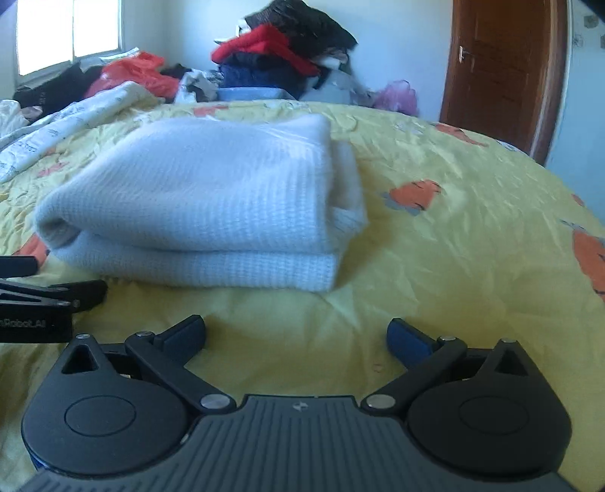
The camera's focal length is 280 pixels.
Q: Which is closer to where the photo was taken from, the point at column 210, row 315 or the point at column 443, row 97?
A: point at column 210, row 315
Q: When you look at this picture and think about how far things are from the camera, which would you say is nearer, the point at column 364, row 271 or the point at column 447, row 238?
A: point at column 364, row 271
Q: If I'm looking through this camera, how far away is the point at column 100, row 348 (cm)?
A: 7.0
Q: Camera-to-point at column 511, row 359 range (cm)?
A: 6.5
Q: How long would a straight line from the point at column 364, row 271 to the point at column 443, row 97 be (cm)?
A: 227.3
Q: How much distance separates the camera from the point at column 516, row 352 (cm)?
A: 6.5
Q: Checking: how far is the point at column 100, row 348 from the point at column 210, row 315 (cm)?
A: 7.9
